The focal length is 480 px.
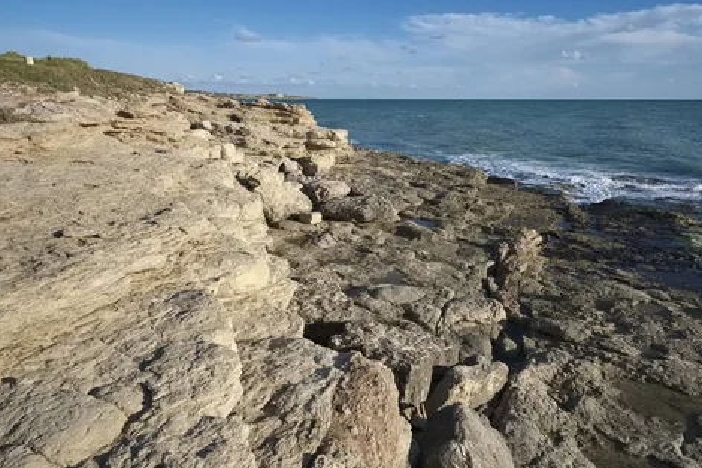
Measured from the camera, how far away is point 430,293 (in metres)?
10.6

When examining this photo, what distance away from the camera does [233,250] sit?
8256 millimetres

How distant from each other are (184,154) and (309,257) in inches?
160

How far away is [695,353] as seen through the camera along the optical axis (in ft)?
30.9

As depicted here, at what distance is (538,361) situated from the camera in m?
8.77

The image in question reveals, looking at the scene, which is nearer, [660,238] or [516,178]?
[660,238]

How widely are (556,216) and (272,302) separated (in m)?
14.7

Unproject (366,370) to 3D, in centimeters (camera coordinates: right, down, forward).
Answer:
(21, 172, 608)

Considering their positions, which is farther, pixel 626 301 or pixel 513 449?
pixel 626 301

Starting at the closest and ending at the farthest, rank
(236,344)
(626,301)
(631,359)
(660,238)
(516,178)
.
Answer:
(236,344)
(631,359)
(626,301)
(660,238)
(516,178)

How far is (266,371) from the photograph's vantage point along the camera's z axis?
19.9 ft

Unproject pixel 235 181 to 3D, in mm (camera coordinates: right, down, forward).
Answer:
(-2956, -1345, 12700)

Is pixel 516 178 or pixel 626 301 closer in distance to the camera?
pixel 626 301

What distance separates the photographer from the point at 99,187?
29.5 ft

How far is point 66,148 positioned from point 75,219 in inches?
162

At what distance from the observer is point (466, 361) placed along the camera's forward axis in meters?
8.51

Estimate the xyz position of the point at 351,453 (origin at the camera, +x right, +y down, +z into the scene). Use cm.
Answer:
(2, 232, 507)

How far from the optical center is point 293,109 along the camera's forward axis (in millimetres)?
28923

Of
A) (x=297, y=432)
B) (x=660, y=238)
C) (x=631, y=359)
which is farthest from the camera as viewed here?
(x=660, y=238)

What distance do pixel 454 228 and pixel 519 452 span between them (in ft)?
33.1

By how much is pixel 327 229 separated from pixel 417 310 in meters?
5.07

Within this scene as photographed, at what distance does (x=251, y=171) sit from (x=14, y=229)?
791cm

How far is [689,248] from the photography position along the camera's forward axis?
15.4 m
